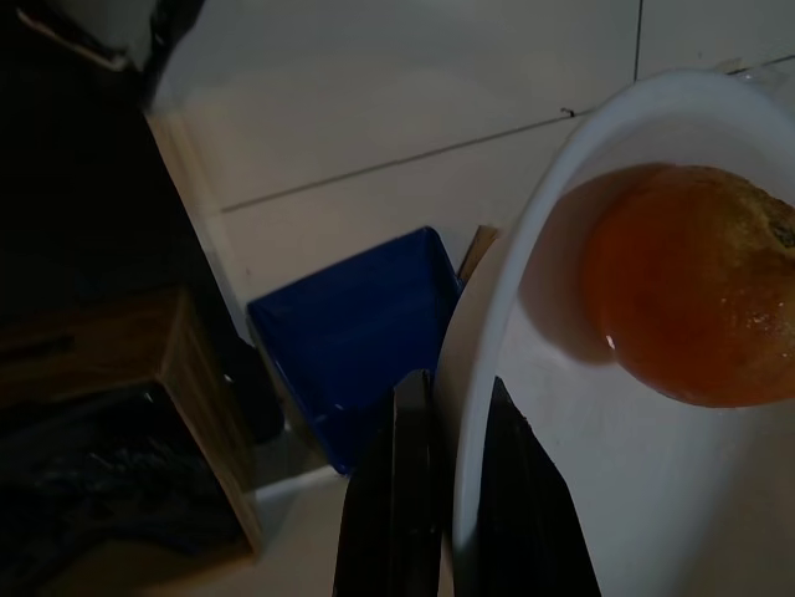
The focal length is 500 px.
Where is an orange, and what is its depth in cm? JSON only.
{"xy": [696, 286], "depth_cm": 11.0}
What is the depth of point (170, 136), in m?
0.549
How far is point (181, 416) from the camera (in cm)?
54.3
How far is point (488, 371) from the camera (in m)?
0.070
